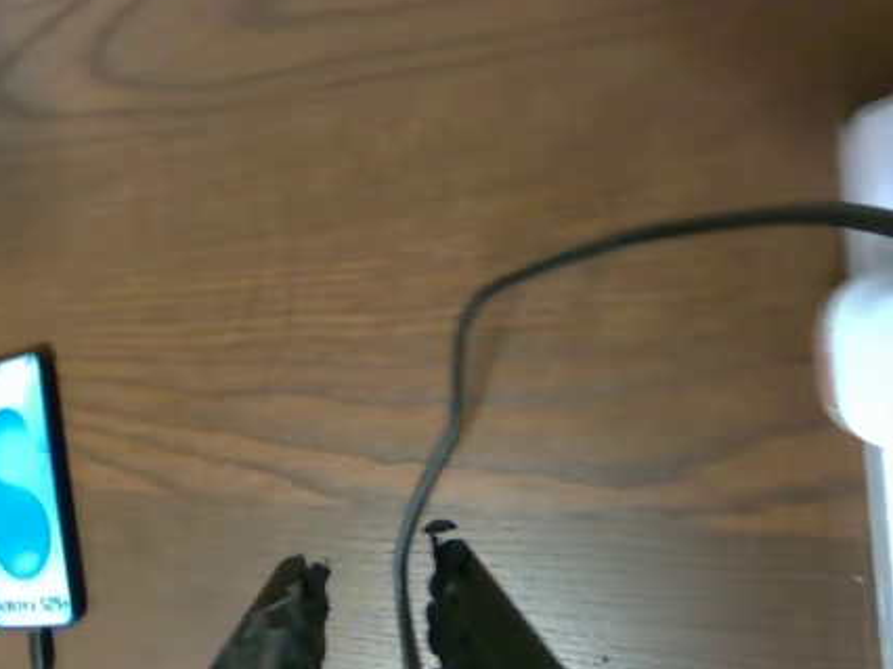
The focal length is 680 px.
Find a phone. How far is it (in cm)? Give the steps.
Pixel: (11, 395)
Endpoints: (6, 356), (39, 625)
Size in the image = √((39 − 6)² + (625 − 356)²) = 271 px
Actual size ≈ 15.7 cm
Distance = focal length × actual size ÷ size in the image = 680 × 15.7 ÷ 271 = 39.4 cm
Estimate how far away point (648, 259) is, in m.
0.263
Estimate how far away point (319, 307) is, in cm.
32.4
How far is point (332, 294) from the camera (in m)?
0.321
